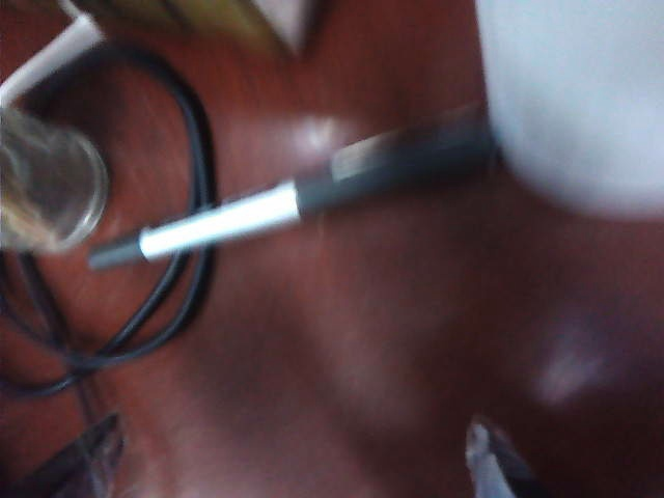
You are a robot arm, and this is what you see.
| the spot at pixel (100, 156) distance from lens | 18 centimeters |
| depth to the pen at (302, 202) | 14 centimeters |
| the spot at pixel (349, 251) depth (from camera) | 14 centimeters |
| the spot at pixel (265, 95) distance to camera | 16 centimeters |
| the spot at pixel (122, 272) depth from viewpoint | 17 centimeters |
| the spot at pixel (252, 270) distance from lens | 15 centimeters |
